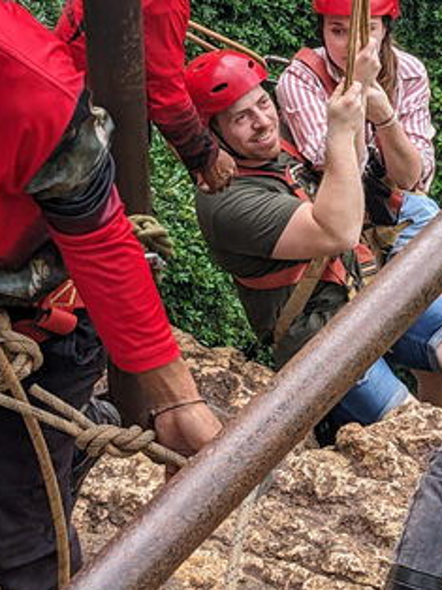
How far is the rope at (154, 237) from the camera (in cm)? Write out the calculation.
Endpoints: (137, 214), (166, 260)
Actual span ≈ 10.6 cm
Span in pixels = √((166 − 137)² + (260 − 214)²) = 54 px
Focal length ≈ 2050 px
Depth = focal length × actual span ÷ span in pixels = 2050 × 10.6 ÷ 54 = 402.4 cm
